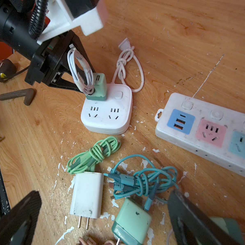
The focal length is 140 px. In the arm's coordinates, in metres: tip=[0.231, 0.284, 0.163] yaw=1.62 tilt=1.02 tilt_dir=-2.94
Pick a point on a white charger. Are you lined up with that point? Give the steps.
White charger: pixel (87, 195)
Spot straight below the gripper: (124, 200)
Gap right in the picture ≈ -0.058 m
Gap up in the picture ≈ 0.009 m
Picture right, in the arm's axes = (cos(yaw), sin(yaw)) = (cos(1.62), sin(1.62)) = (-0.049, 0.999)
Picture up, in the arm's axes = (-sin(yaw), cos(yaw)) = (-0.999, -0.049)
Move = gap right * picture right + gap up * picture up = -0.058 * (-0.049, 0.999) + 0.009 * (-0.999, -0.049) = (-0.006, -0.058) m
Goal = tip + move = (0.231, 0.284) + (-0.006, -0.058) = (0.225, 0.226) m
Length of the move = sqrt((-0.006)^2 + (-0.058)^2) = 0.058 m
Lined up (within 0.02 m)? 0.058 >= 0.02, so no
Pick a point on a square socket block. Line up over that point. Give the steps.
Square socket block: pixel (110, 118)
Spot straight below the gripper: (124, 200)
Gap right in the picture ≈ -0.016 m
Gap up in the picture ≈ 0.127 m
Picture right, in the arm's axes = (cos(yaw), sin(yaw)) = (cos(1.62), sin(1.62)) = (-0.049, 0.999)
Picture up, in the arm's axes = (-sin(yaw), cos(yaw)) = (-0.999, -0.049)
Move = gap right * picture right + gap up * picture up = -0.016 * (-0.049, 0.999) + 0.127 * (-0.999, -0.049) = (-0.126, -0.022) m
Goal = tip + move = (0.231, 0.284) + (-0.126, -0.022) = (0.105, 0.262) m
Length of the move = sqrt((-0.126)^2 + (-0.022)^2) = 0.128 m
Lined up before moving (within 0.02 m)? 0.128 >= 0.02, so no
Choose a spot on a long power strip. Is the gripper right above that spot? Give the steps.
Long power strip: pixel (230, 136)
Spot straight below the gripper: (124, 200)
Gap right in the picture ≈ 0.161 m
Gap up in the picture ≈ 0.073 m
Picture right, in the arm's axes = (cos(yaw), sin(yaw)) = (cos(1.62), sin(1.62)) = (-0.049, 0.999)
Picture up, in the arm's axes = (-sin(yaw), cos(yaw)) = (-0.999, -0.049)
Move = gap right * picture right + gap up * picture up = 0.161 * (-0.049, 0.999) + 0.073 * (-0.999, -0.049) = (-0.081, 0.157) m
Goal = tip + move = (0.231, 0.284) + (-0.081, 0.157) = (0.150, 0.441) m
Length of the move = sqrt((-0.081)^2 + 0.157^2) = 0.177 m
Lined up (within 0.02 m)? 0.177 >= 0.02, so no
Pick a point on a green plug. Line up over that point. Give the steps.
Green plug: pixel (96, 87)
Spot straight below the gripper: (124, 200)
Gap right in the picture ≈ -0.030 m
Gap up in the picture ≈ 0.168 m
Picture right, in the arm's axes = (cos(yaw), sin(yaw)) = (cos(1.62), sin(1.62)) = (-0.049, 0.999)
Picture up, in the arm's axes = (-sin(yaw), cos(yaw)) = (-0.999, -0.049)
Move = gap right * picture right + gap up * picture up = -0.030 * (-0.049, 0.999) + 0.168 * (-0.999, -0.049) = (-0.166, -0.038) m
Goal = tip + move = (0.231, 0.284) + (-0.166, -0.038) = (0.065, 0.246) m
Length of the move = sqrt((-0.166)^2 + (-0.038)^2) = 0.170 m
Lined up before moving (within 0.02 m)? 0.170 >= 0.02, so no
